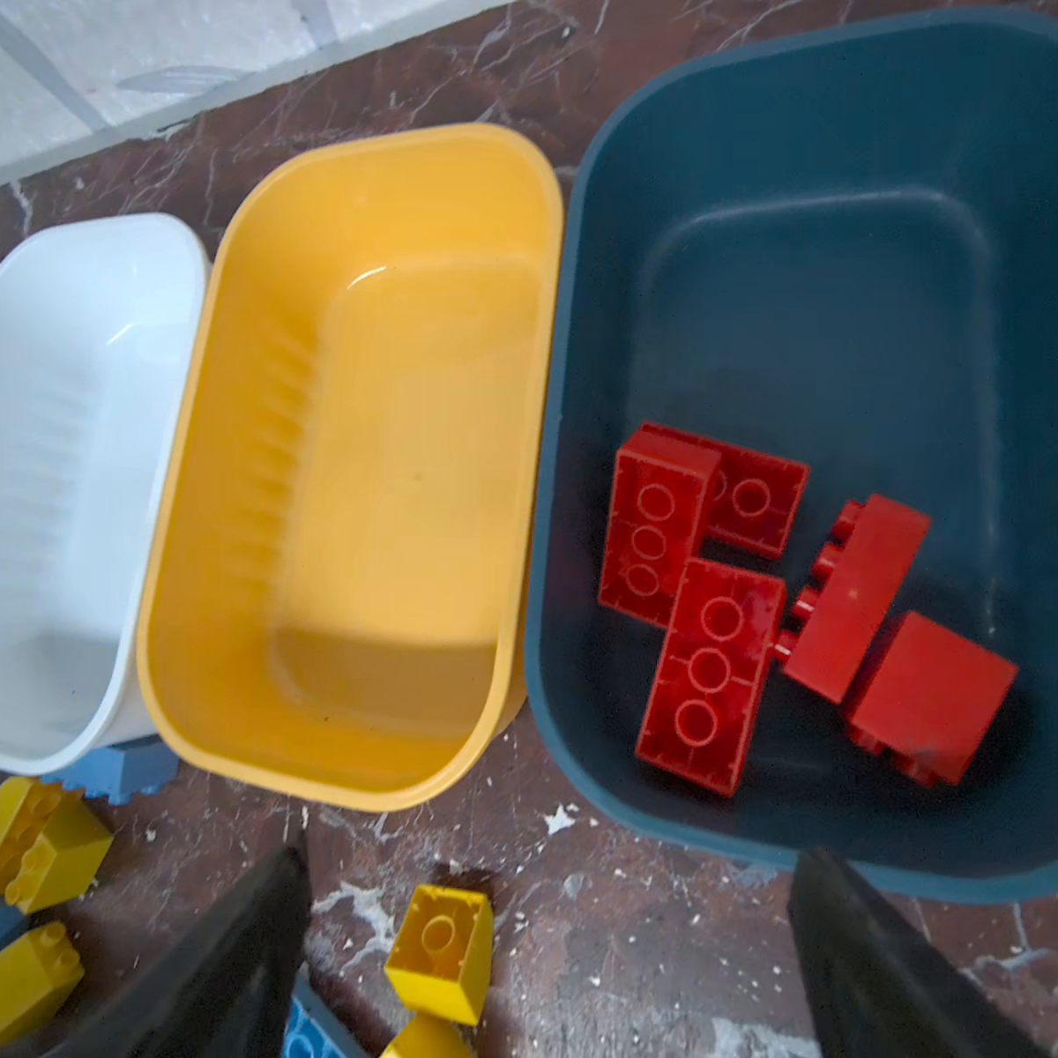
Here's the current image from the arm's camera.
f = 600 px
Query: If the photo were cut vertically halfway between the yellow lego at (443, 949) and the blue lego at (125, 769), would the blue lego at (125, 769) be on the left or right piece?
Result: Left.
Query: Swinging the camera to the right, is the blue lego at (125, 769) lost from view later or earlier than the middle of the current shot?
Result: Earlier.
Query: Moving your eyes downward from the top of the picture, which do you hit first: the blue lego at (125, 769) or the yellow lego at (443, 949)?
Result: The blue lego.
